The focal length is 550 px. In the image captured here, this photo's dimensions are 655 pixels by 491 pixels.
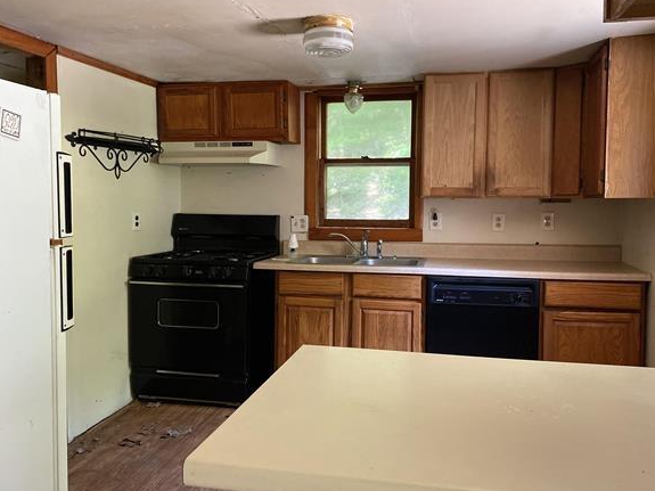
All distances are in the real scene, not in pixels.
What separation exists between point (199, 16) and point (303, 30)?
46cm

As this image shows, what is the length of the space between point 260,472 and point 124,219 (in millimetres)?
2824

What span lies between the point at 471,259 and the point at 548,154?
0.79 m

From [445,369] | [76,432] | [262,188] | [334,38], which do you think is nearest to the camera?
[445,369]

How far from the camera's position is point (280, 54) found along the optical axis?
289 centimetres

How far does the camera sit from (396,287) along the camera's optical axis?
314 centimetres

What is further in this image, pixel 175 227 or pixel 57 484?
pixel 175 227

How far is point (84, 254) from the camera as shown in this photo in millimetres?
2998

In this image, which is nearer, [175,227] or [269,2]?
[269,2]

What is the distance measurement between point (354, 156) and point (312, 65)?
81 centimetres

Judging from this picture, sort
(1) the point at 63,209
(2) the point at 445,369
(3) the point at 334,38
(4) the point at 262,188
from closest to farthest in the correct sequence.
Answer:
1. (2) the point at 445,369
2. (1) the point at 63,209
3. (3) the point at 334,38
4. (4) the point at 262,188

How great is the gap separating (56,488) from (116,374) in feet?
4.82

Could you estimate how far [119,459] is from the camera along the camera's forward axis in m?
2.70

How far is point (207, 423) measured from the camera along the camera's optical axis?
3.14 metres

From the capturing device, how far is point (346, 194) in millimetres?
3806

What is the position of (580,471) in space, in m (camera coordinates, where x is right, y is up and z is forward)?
(0.35, -0.32, 0.77)

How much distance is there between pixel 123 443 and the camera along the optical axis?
2877 mm

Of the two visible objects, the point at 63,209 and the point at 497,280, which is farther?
the point at 497,280

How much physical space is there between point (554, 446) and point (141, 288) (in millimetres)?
2935

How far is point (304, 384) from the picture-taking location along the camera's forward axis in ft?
3.73

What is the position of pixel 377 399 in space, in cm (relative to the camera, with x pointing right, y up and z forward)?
(10, -29, 105)

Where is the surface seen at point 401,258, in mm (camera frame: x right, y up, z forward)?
(484, -81, 3610)

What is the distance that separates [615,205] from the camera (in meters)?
3.32
